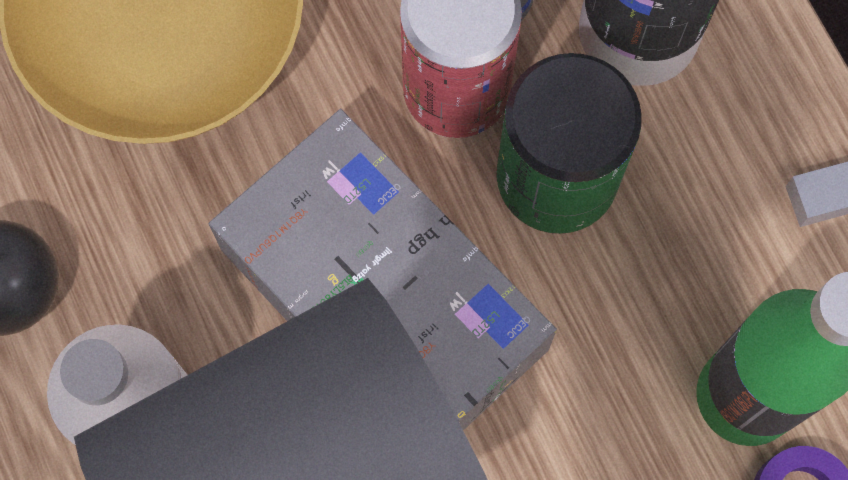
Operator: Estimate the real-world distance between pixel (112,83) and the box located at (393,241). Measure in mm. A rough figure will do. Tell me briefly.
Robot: Around 217 mm.
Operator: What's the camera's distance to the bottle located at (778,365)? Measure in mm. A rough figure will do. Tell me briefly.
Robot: Somewhere near 743 mm.
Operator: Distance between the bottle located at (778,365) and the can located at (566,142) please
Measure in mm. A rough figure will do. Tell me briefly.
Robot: Around 169 mm, point to point.
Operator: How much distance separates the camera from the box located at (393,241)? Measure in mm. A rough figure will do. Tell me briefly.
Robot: Close to 862 mm.
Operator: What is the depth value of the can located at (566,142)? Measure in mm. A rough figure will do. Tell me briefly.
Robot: Depth: 825 mm.
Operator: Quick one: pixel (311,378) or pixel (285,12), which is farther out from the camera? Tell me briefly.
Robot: Pixel (285,12), I'd say.
